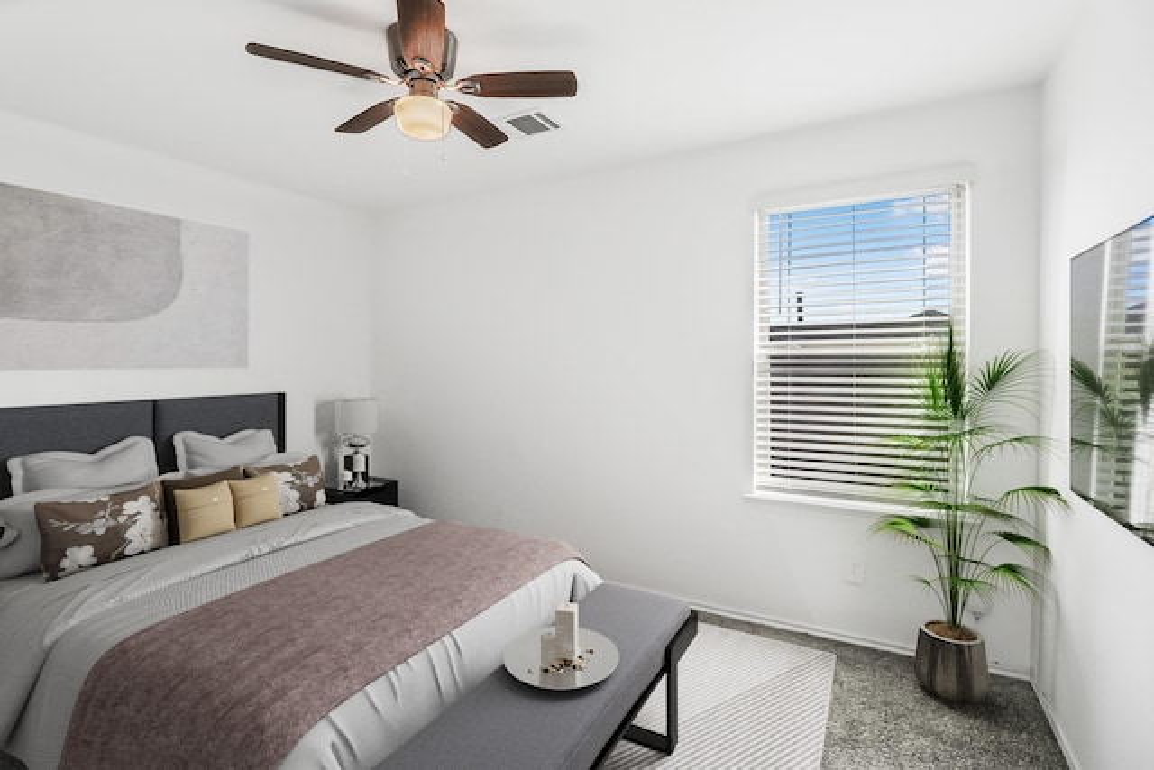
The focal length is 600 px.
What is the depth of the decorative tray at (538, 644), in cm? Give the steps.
Endpoints: (502, 658), (620, 658)
Physical size ≈ 36.8 cm
Apparent size = 620 - 502 = 118 px
Depth = focal length * physical size / apparent size = 600 * 36.8 / 118 = 187.1 cm
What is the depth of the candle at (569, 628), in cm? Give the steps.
Endpoints: (566, 603), (568, 660)
Physical size ≈ 18.1 cm
Apparent size = sqrt((568 - 566)^2 + (660 - 603)^2) = 57 px
Depth = focal length * physical size / apparent size = 600 * 18.1 / 57 = 190.5 cm
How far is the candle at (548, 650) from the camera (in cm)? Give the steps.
Endpoints: (549, 628), (549, 667)
Physical size ≈ 12.2 cm
Apparent size = 667 - 628 = 39 px
Depth = focal length * physical size / apparent size = 600 * 12.2 / 39 = 187.7 cm
